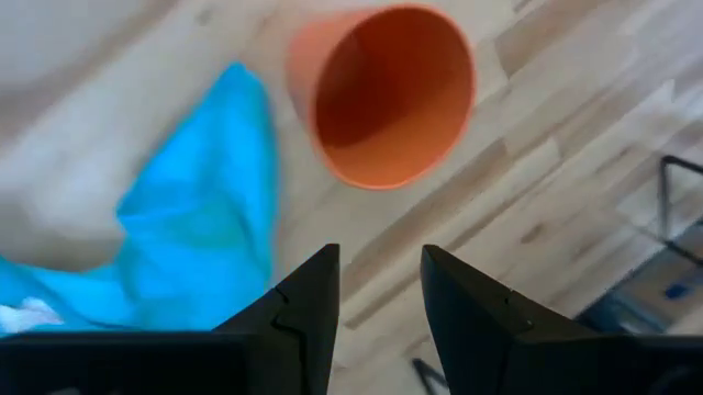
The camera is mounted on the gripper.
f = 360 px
Query: Depth estimate for the point at 475,256, please.
[a] 24.5 inches
[b] 15.4 inches
[c] 9.7 inches
[d] 38.9 inches
Result: [b] 15.4 inches
Query: Depth reading at the point at 657,370?
[a] 0.8 inches
[b] 2.6 inches
[c] 1.4 inches
Result: [c] 1.4 inches
Query: What's the z-distance of the point at 79,295 from the camera?
[a] 34.9 inches
[b] 17.3 inches
[c] 4.2 inches
[d] 8.5 inches
Result: [d] 8.5 inches
Query: Work out how far the point at 398,345 is from the point at 475,256.
[a] 5.5 inches
[b] 2.8 inches
[c] 10.8 inches
Result: [a] 5.5 inches
